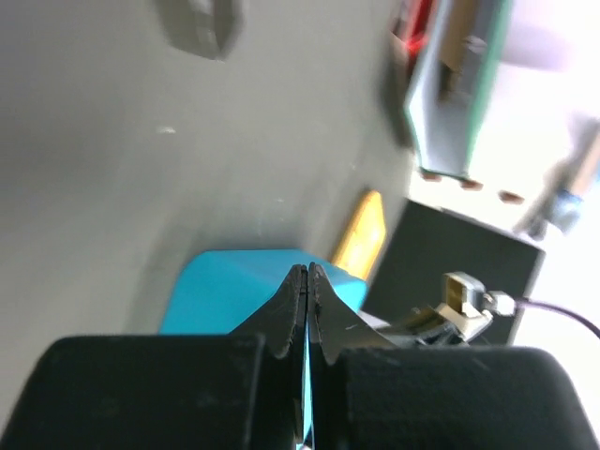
### What's the z-distance of the spot at (x=548, y=269) from the camera?
about 0.801m

### So how much further back is the spot at (x=156, y=292) than the spot at (x=35, y=297), then?
about 0.060m

### Let me know the depth of the spot at (x=164, y=142).
about 0.160m

### quick check: the spot at (x=555, y=323) or the spot at (x=97, y=125) closer to cam?
the spot at (x=97, y=125)

